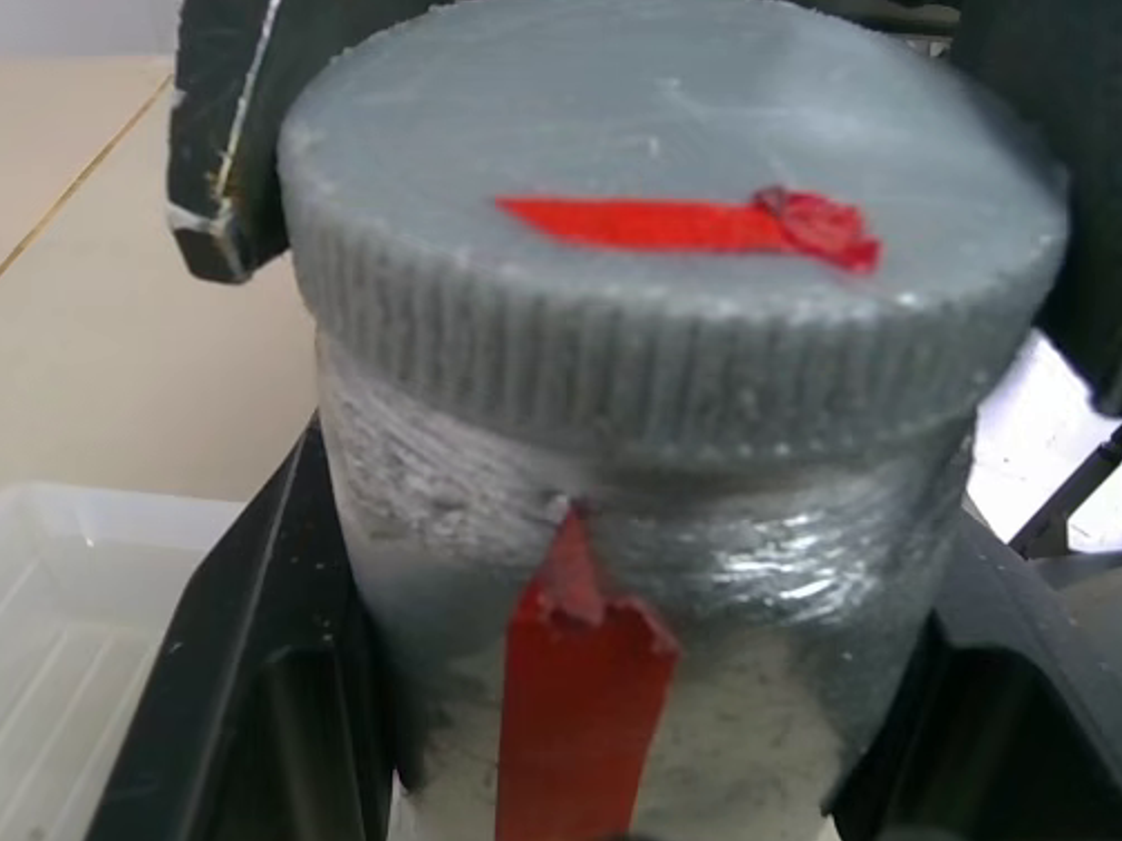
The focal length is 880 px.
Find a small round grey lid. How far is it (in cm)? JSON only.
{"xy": [592, 90], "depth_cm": 5.8}
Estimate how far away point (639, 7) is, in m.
0.067
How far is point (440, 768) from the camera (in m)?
0.066
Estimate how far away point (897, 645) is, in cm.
5.9
